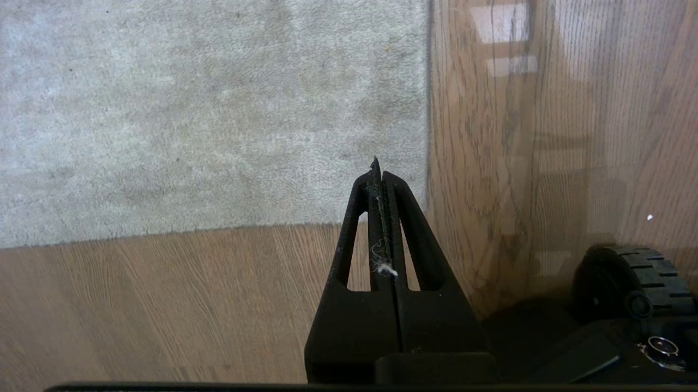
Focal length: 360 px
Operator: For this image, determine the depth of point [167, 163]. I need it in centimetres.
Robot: 47.4 cm.
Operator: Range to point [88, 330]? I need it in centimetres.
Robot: 61.7 cm.
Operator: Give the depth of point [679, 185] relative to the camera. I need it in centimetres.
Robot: 47.0 cm.
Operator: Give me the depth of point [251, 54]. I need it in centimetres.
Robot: 41.4 cm.
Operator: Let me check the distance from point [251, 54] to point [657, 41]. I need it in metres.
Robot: 0.469 m.
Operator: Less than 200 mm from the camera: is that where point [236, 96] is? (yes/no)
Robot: No.
